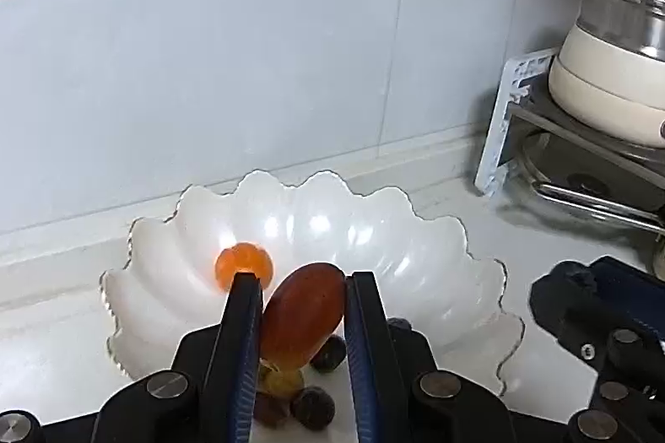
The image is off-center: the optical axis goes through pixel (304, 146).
**Provide the 3D position vector of the blueberry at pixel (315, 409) in the camera's frame, axes x right, y down, z forward, in millimetres.**
[8, 159, 298]

